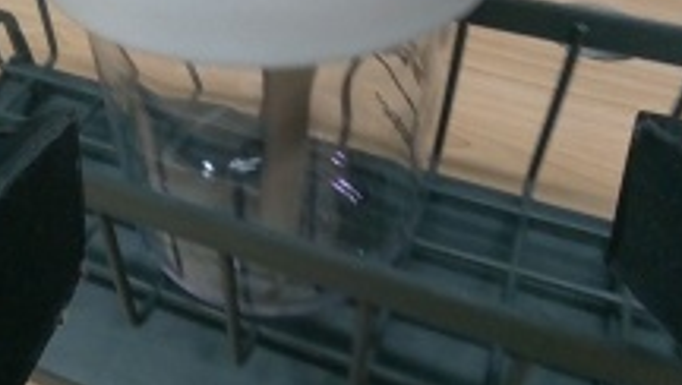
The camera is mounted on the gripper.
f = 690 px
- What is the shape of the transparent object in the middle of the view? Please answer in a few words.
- Roughly cylindrical
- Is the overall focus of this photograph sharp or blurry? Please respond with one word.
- Blurry
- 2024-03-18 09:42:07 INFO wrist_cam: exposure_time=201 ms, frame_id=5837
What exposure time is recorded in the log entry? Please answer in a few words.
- 201 ms
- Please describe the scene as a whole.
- A clear container with a pale top stands inside a dark wire-frame holder on a surface with a light wood grain. Black gripper fingers are visible at the left and right edges of the view. Small bright reflections appear on the clear container.
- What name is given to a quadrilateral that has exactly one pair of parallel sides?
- A quadrilateral with exactly one pair of parallel sides is called a trapezoid, or a trapezium in British English.
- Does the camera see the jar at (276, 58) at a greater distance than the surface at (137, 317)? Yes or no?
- No.
